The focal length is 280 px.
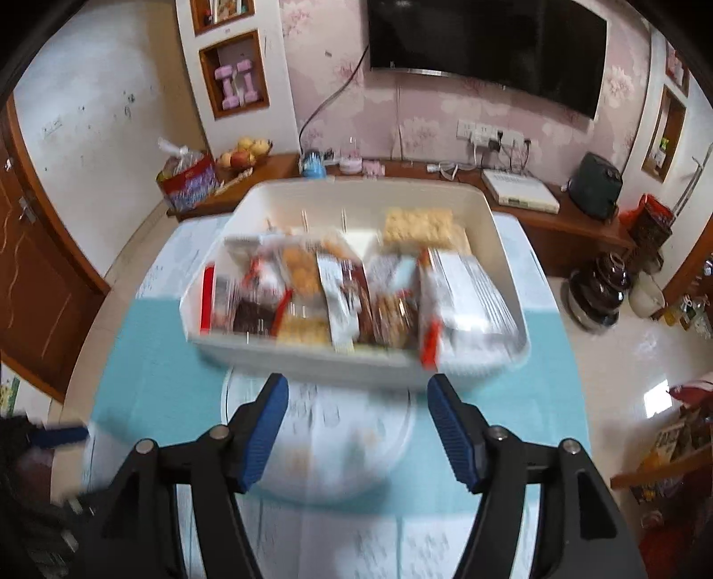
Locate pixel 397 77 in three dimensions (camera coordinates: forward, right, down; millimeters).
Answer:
(838, 168, -964)

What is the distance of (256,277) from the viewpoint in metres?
0.276

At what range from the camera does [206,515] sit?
0.137 feet

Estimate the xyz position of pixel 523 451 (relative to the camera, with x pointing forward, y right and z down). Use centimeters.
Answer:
(6.1, 4.9, 4.3)

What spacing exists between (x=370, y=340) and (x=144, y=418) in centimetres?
30.1

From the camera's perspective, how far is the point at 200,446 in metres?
0.064

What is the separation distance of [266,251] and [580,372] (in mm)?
1283

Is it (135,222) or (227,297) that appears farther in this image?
(135,222)

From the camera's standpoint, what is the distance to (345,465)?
0.223 meters

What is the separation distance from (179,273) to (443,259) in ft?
1.315

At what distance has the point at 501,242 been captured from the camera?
246 millimetres

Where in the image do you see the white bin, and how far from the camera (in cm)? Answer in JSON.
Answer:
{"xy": [312, 363], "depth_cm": 21.8}

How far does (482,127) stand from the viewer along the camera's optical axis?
0.960 meters

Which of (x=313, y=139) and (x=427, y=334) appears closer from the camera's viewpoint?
(x=427, y=334)

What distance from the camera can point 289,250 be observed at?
28.2cm

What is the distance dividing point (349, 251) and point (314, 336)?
10.2 cm

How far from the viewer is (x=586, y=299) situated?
3.072 feet

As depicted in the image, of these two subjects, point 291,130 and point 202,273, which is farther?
point 291,130
